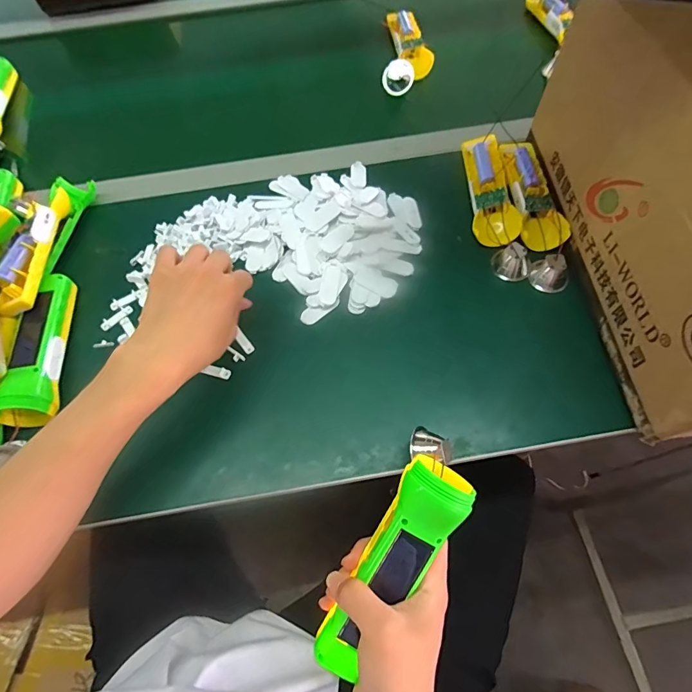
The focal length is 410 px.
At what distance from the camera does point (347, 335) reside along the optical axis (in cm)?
45.2

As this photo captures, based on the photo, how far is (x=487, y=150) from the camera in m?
0.524

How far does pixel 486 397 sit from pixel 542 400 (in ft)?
0.176

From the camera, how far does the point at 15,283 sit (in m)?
0.427

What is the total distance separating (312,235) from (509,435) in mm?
303

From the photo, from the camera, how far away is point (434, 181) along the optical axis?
54.3cm

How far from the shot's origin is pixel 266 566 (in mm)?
573

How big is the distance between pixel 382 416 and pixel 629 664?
3.084 ft

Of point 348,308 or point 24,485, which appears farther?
point 348,308

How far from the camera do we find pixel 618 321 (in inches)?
15.71

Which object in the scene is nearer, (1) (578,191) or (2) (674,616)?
(1) (578,191)

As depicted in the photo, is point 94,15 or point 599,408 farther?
point 94,15

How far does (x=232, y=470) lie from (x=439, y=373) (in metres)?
0.230

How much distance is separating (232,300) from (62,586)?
82.3cm

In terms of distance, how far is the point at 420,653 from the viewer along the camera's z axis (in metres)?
0.267

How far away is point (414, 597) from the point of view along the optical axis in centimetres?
28.7

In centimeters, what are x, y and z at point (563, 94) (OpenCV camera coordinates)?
(24.3, -28.2, 46.0)

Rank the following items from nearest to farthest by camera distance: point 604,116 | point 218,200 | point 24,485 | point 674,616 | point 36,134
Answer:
point 24,485 → point 604,116 → point 218,200 → point 36,134 → point 674,616

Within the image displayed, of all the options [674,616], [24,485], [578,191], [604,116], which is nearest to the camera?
[24,485]

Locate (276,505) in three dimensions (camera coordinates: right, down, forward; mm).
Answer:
(-102, 234, 601)

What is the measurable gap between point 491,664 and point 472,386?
0.323 m

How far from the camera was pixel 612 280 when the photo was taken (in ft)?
1.307

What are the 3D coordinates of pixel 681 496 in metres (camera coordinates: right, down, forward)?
(0.978, 0.440, 1.197)
